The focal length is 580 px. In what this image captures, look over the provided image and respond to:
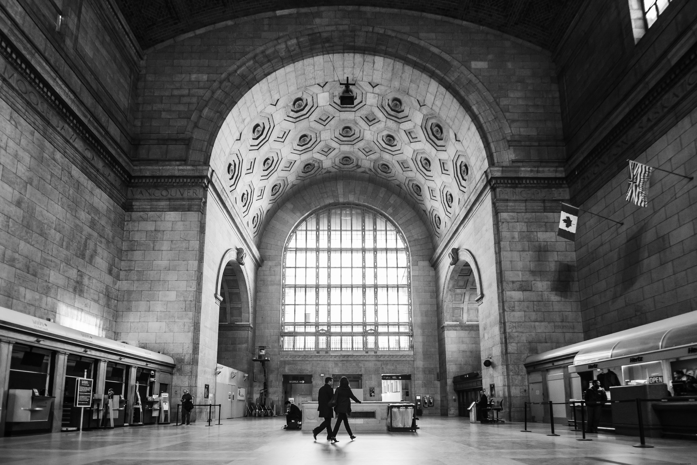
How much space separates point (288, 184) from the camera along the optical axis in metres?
31.7

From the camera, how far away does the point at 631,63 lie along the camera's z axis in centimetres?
1614

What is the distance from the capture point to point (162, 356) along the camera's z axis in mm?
17406

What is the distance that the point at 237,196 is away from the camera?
25.2 meters

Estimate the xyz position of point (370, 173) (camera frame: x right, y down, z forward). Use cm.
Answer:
(126, -331, 3281)

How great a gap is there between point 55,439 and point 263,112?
15803 mm

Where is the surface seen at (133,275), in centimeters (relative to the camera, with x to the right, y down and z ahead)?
(-708, 142, 1905)

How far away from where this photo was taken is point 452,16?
21969mm

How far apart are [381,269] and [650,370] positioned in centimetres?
2172

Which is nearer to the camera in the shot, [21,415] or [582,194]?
[21,415]

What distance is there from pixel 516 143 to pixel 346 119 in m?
9.20

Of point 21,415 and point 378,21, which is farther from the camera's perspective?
point 378,21

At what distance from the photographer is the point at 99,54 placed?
17969 millimetres

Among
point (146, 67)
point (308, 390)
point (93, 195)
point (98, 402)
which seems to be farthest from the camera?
point (308, 390)

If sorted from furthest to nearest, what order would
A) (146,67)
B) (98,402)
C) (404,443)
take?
1. (146,67)
2. (98,402)
3. (404,443)

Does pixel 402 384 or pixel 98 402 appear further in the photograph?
pixel 402 384

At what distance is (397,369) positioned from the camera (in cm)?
3109

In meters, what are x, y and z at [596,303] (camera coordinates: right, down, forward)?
(7.71, 2.21, 18.03)

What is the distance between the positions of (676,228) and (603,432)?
5.30 meters

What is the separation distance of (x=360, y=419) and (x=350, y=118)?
632 inches

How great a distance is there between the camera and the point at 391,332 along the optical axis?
32031 millimetres

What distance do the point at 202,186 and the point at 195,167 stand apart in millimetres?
680

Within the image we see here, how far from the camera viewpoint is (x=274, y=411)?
29.3 m
